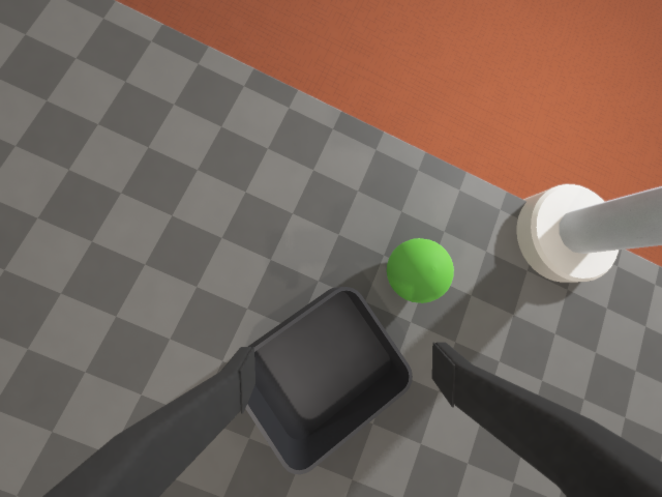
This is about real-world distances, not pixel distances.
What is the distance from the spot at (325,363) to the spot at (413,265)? 10.6 centimetres
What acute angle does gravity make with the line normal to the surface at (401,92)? 0°
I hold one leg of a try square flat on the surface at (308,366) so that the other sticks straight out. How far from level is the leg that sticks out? 90°
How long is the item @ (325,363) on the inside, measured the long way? 10.0 centimetres
